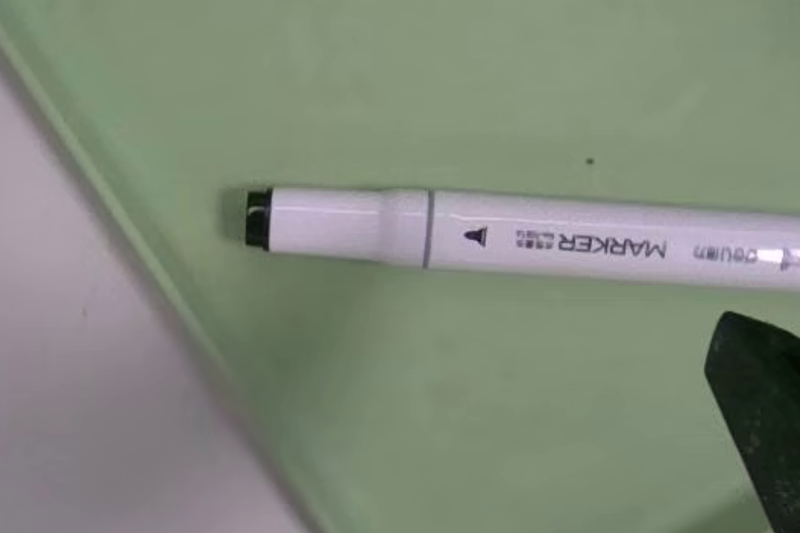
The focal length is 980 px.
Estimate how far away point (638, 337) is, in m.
0.208
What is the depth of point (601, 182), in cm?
20.3
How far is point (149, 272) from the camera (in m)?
0.219
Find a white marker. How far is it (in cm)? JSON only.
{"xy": [632, 242], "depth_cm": 19.0}
